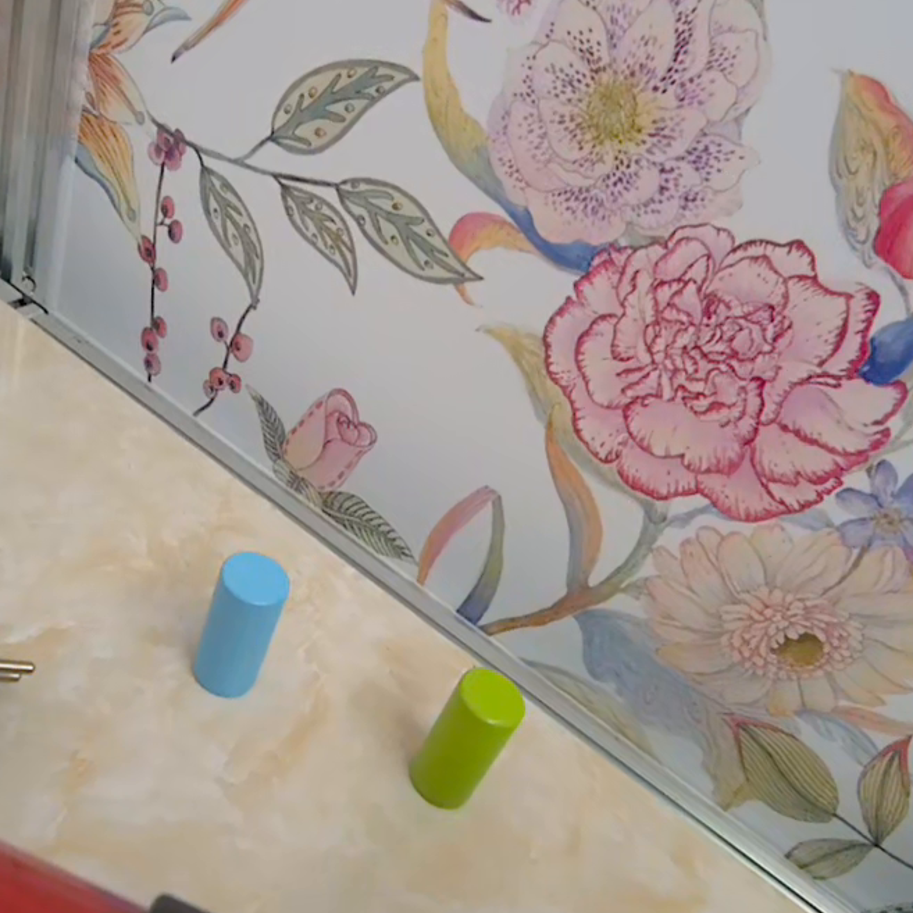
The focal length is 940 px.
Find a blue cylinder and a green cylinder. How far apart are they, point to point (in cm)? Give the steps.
Blue cylinder: at (250, 591), depth ≈ 38.0 cm
Green cylinder: at (482, 712), depth ≈ 38.4 cm
Difference across the image ≈ 10.5 cm
Depth difference = 38.4 - 38.0 = 0.4 cm
Total distance = √(difference across the image² + depth difference²) = √(10.5² + 0.4²) = 10.5 cm
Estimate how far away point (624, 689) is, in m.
0.541
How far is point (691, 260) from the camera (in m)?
0.428
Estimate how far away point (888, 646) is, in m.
0.455
